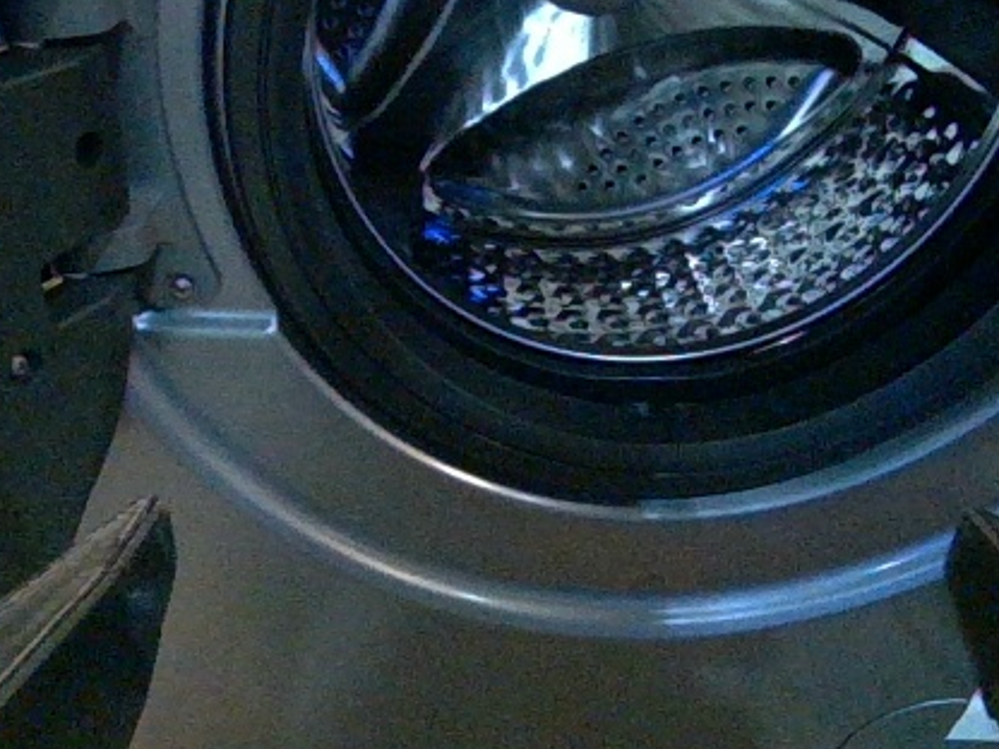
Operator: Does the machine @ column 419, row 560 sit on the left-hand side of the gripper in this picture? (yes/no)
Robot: yes
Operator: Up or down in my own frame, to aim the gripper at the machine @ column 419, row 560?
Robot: down
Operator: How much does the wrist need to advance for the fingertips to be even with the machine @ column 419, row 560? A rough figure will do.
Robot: 27 cm
